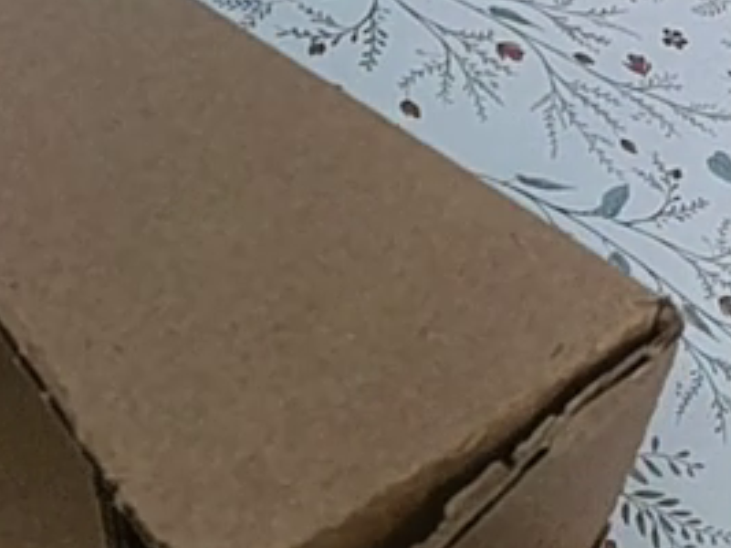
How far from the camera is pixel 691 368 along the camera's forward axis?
1.248 ft

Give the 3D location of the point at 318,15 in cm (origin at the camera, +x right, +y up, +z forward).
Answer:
(-2.4, 13.2, 46.5)

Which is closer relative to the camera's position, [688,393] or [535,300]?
[535,300]

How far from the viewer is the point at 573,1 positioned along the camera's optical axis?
19.96 inches

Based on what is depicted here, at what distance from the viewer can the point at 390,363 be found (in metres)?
0.079

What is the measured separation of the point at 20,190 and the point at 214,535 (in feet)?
0.147

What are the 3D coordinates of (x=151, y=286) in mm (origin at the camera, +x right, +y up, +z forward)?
(-19, -1, 83)

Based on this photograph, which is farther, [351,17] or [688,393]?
[351,17]

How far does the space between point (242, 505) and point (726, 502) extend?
1.071ft

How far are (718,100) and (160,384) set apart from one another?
0.468 meters

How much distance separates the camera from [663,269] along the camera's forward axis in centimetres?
40.7

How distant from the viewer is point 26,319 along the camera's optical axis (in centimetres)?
7.9

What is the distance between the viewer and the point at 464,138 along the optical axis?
17.04 inches

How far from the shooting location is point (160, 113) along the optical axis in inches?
4.03

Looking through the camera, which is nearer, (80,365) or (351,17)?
(80,365)

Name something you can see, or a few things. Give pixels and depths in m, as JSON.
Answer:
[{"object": "raised hollow side wall", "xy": [198, 228], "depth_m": 0.089}]

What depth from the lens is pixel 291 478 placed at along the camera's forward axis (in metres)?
0.070
